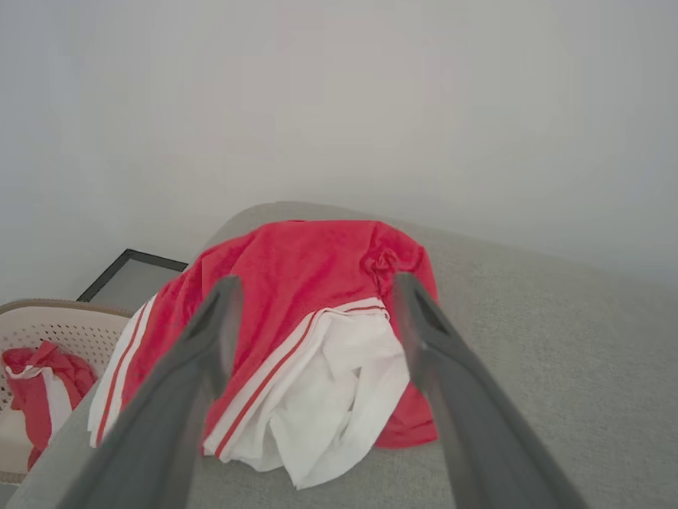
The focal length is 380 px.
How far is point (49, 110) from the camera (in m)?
0.57
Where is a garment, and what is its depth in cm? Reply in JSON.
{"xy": [319, 400], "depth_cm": 25.0}
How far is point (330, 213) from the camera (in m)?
0.45
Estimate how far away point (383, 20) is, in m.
0.43
